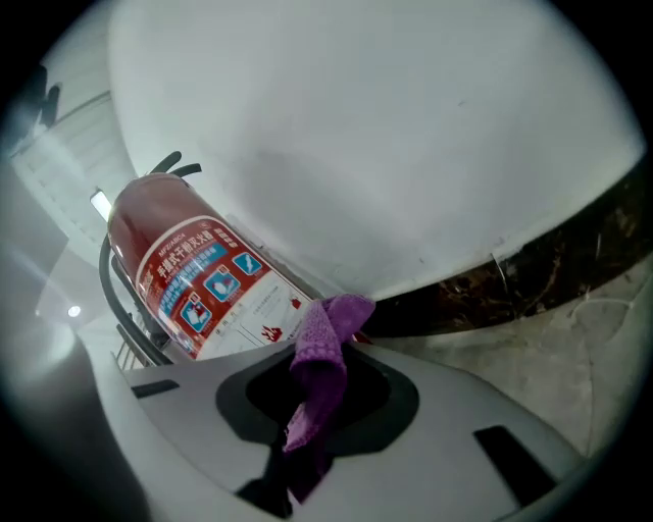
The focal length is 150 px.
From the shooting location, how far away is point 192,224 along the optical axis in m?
0.11

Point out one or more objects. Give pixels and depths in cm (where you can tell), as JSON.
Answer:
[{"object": "cloth", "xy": [321, 367]}, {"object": "labelled extinguisher", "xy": [203, 281], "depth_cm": 9.5}]

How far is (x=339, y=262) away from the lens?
0.21 meters

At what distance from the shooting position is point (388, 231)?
0.14 m

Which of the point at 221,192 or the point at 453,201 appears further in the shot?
the point at 221,192

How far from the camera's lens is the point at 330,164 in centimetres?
12.4

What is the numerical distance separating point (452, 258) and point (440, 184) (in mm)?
70

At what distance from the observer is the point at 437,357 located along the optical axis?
0.17 meters

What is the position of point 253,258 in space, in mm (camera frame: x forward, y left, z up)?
(129, 64, 3)

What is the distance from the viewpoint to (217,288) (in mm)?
99

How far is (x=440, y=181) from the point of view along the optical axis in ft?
0.29

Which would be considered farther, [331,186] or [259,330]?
[331,186]

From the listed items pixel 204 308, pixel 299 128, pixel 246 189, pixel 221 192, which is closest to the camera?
pixel 204 308

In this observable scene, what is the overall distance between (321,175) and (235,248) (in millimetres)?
103

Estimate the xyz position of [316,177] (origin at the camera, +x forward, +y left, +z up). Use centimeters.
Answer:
(13.9, 0.9, 8.2)

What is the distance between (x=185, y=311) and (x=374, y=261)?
7.22 inches

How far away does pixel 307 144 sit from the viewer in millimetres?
119
